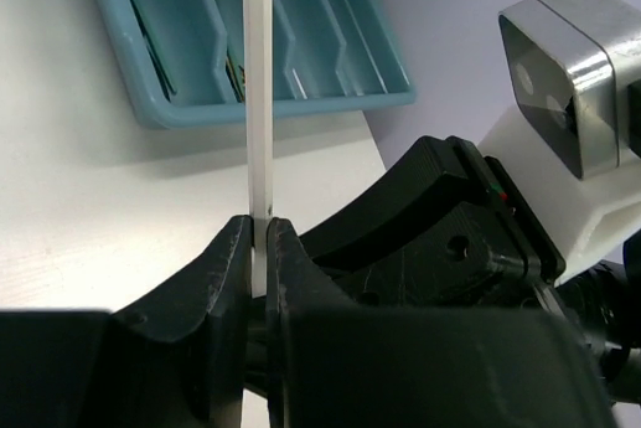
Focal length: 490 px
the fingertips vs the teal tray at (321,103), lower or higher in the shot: Lower.
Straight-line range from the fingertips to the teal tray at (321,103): 44 cm.
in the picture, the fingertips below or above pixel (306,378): Above.
